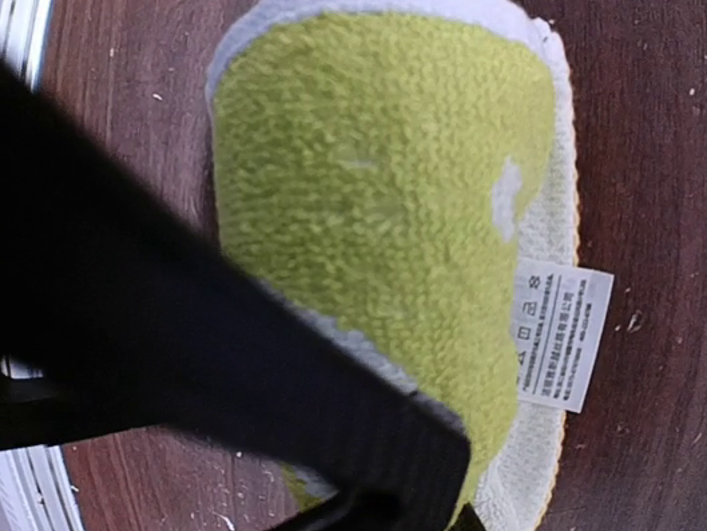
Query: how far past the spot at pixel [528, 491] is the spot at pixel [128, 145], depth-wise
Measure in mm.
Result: about 39 mm
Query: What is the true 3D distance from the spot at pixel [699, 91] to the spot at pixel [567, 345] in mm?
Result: about 63 mm
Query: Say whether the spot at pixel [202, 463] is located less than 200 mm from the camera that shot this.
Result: yep
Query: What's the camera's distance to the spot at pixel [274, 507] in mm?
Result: about 131 mm
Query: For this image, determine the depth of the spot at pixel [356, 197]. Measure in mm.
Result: about 48 mm
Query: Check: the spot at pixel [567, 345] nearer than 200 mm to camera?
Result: yep
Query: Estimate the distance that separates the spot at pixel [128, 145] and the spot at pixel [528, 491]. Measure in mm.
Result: about 153 mm
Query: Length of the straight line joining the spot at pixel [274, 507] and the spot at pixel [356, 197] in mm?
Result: about 121 mm
